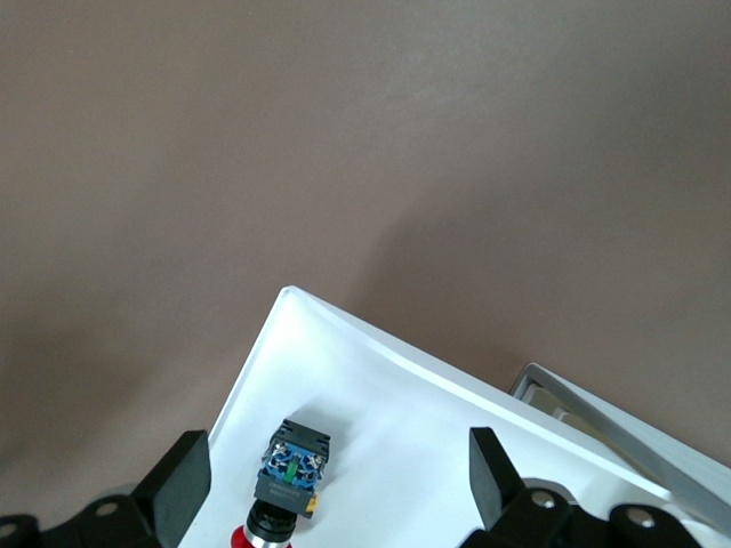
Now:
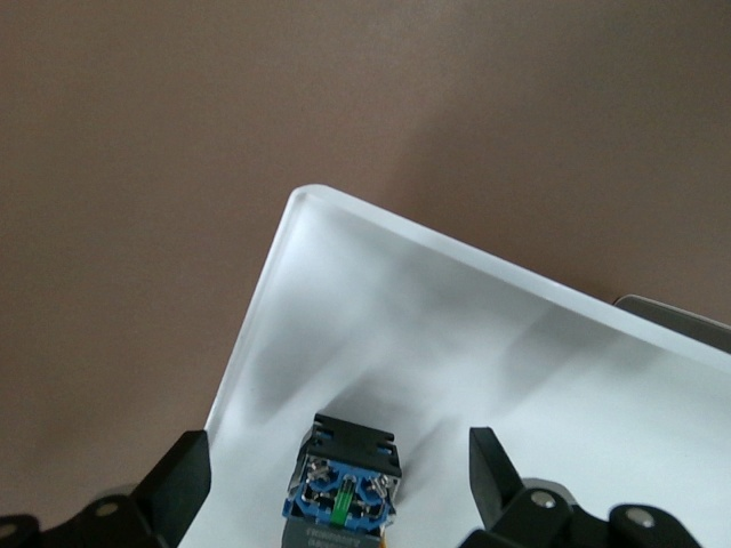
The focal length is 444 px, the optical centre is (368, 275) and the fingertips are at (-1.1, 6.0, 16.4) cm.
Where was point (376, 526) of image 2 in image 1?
[310, 486]
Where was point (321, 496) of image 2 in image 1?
[280, 464]
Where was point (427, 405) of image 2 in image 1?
[356, 421]
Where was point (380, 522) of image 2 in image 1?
[313, 483]
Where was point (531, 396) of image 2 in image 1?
[418, 421]
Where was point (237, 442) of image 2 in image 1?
[234, 433]
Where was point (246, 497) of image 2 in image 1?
[236, 467]
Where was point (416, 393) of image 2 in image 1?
[347, 411]
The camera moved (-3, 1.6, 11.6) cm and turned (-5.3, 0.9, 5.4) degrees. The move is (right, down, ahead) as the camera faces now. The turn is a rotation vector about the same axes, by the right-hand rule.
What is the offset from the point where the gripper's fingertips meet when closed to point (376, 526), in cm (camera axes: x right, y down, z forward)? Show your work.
In image 1: (310, 486)
Lens distortion: small
With the camera's turn undone = (310, 486) rotated by (5.3, -0.9, -5.4) degrees = (323, 443)
Shift in y = 443 - 526 = -83 px
Pixels from centre = 443 - 275 = 168 px
Depth = (focal length · move down - pixels from centre · move ahead) / shift = (444 · 1.6 - 168 · 11.6) / (-83) = (710.4 - 1948.8) / (-83) = -1238.4 / (-83) = 14.9 cm
Right of the camera = (x - centre x) · depth / focal length = (376 - 368) · 14.9 / 444 = 0.3 cm
Down from the camera = (y - centre y) · depth / focal length = (526 - 275) · 14.9 / 444 = 8.4 cm
From the fingertips = (right, down, depth) - fingertips = (0.3, 8.4, 14.9) - (-1.1, 6.0, 16.4) = (1.4, 2.4, -1.5) cm
Between the fingers? no
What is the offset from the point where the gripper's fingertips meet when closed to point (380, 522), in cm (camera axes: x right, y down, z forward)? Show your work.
In image 1: (313, 483)
Lens distortion: small
With the camera's turn undone = (313, 483) rotated by (5.3, -0.9, -5.4) degrees = (325, 440)
Shift in y = 440 - 522 = -82 px
Pixels from centre = 440 - 275 = 165 px
Depth = (focal length · move down - pixels from centre · move ahead) / shift = (444 · 1.6 - 165 · 11.6) / (-82) = (710.4 - 1914) / (-82) = -1203.6 / (-82) = 14.7 cm
Right of the camera = (x - centre x) · depth / focal length = (380 - 368) · 14.7 / 444 = 0.4 cm
Down from the camera = (y - centre y) · depth / focal length = (522 - 275) · 14.7 / 444 = 8.2 cm
From the fingertips = (right, down, depth) - fingertips = (0.4, 8.2, 14.7) - (-1.1, 6.0, 16.4) = (1.5, 2.2, -1.7) cm
Between the fingers? no
